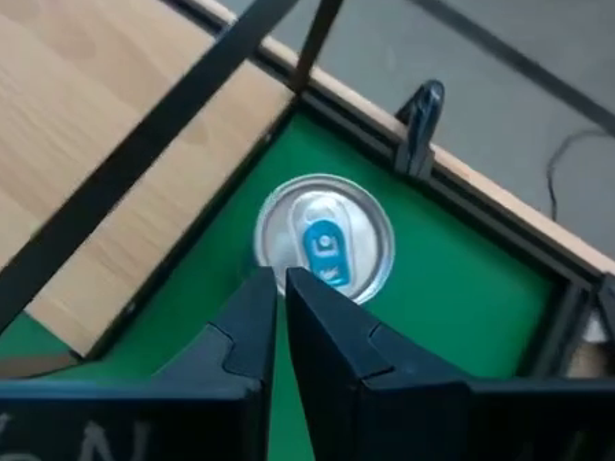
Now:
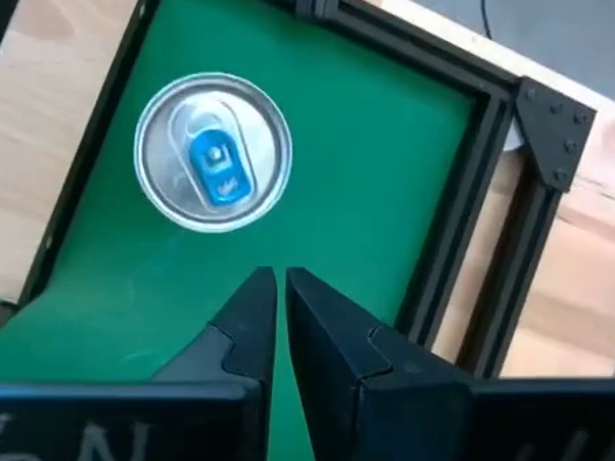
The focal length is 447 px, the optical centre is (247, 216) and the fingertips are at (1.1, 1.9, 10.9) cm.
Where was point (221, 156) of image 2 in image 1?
[330, 246]
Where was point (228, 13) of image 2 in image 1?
[333, 158]
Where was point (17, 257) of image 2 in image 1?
[100, 315]
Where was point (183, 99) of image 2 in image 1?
[306, 192]
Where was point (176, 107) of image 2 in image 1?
[301, 196]
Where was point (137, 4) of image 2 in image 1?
[266, 133]
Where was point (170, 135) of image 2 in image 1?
[291, 217]
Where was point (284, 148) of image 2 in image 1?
[386, 255]
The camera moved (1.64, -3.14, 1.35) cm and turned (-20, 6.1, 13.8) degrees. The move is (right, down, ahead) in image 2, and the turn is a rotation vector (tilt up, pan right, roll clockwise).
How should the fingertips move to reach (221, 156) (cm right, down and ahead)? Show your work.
In image 1: (330, 246)
Lens distortion: small
With the camera's turn undone = (330, 246) rotated by (20, -6.1, -13.8) degrees = (270, 73)
Disparity in y = 73 - 156 = -83 px
Pixels from centre = 73 - 216 = -143 px
Depth = (focal length * move down - pixels from centre * move ahead) / disparity = (447 * (-3.14) - (-143) * 1.35) / (-83) = (-1403.58 - (-193.05)) / (-83) = -1210.53 / (-83) = 14.6 cm
Right of the camera = (x - centre x) * depth / focal length = (221 - 247) * 14.6 / 447 = -0.8 cm
Down from the camera = (y - centre y) * depth / focal length = (156 - 216) * 14.6 / 447 = -2.0 cm
Offset = (right, down, depth) - fingertips = (-0.8, -2.0, 14.6) - (1.1, 1.9, 10.9) = (-1.9, -3.9, 3.7) cm
Would closing now pinch that exact spot? no
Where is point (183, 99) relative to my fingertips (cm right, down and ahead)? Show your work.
In image 1: (306, 192)
Lens distortion: small
With the camera's turn undone = (306, 192) rotated by (20, -6.1, -13.8) degrees = (233, 19)
Disparity in y = 19 - 99 = -80 px
Pixels from centre = 19 - 216 = -197 px
Depth = (focal length * move down - pixels from centre * move ahead) / disparity = (447 * (-3.14) - (-197) * 1.35) / (-80) = (-1403.58 - (-265.95)) / (-80) = -1137.63 / (-80) = 14.2 cm
Right of the camera = (x - centre x) * depth / focal length = (183 - 247) * 14.2 / 447 = -2.0 cm
Down from the camera = (y - centre y) * depth / focal length = (99 - 216) * 14.2 / 447 = -3.7 cm
Offset = (right, down, depth) - fingertips = (-2.0, -3.7, 14.2) - (1.1, 1.9, 10.9) = (-3.1, -5.6, 3.3) cm
Would closing now pinch that exact spot? no
